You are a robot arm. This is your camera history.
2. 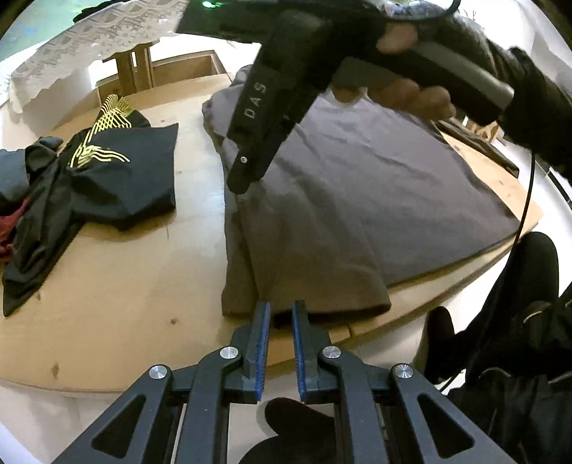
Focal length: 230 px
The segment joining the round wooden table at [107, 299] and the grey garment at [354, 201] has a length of 247 mm.
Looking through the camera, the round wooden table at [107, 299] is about 148 mm away.
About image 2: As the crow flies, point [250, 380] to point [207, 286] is 116 mm.
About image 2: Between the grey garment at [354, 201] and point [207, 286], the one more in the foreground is point [207, 286].
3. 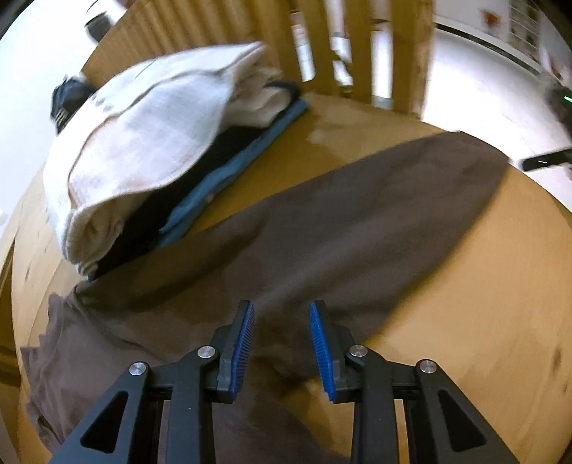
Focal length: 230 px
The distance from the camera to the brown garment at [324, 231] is 154 mm.
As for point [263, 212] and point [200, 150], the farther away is point [263, 212].
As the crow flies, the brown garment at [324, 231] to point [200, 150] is 98 mm.
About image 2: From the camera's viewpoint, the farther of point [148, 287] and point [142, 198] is point [142, 198].
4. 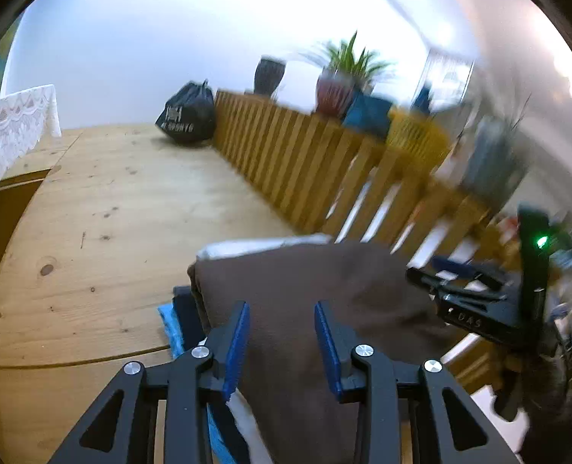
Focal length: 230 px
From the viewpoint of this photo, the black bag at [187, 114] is 766 mm away.
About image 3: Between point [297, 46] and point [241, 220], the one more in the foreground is point [241, 220].
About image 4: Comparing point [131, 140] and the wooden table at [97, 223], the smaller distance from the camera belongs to the wooden table at [97, 223].
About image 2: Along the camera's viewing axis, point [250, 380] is 65 mm out.
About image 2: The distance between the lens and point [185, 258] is 183 mm.
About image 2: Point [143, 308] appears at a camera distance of 150 mm.
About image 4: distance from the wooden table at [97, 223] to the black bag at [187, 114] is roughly 605 mm
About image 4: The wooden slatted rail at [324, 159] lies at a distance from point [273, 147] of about 188 mm.
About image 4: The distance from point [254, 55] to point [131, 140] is 765 mm.
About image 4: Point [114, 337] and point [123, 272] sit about 114 mm from each other.
